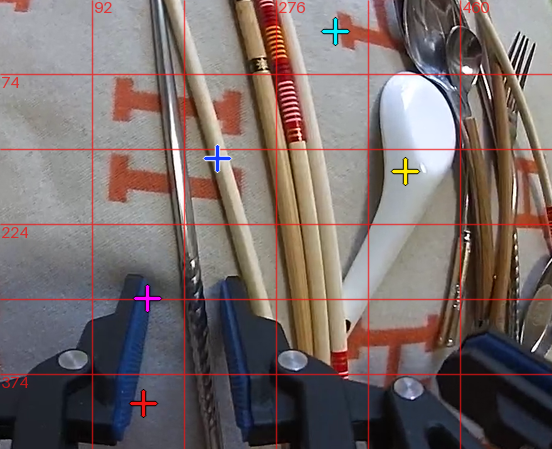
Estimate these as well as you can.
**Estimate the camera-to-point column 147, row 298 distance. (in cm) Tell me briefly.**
That's 10.8 cm.

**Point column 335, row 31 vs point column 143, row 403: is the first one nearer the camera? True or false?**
False.

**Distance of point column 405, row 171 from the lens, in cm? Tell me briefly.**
Estimated at 12.7 cm.

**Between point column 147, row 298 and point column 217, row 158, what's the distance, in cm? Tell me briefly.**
That's roughly 5.0 cm.

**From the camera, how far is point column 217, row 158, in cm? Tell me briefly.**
I'd estimate 12.3 cm.

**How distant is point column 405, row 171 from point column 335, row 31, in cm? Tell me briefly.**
It's about 6.2 cm.

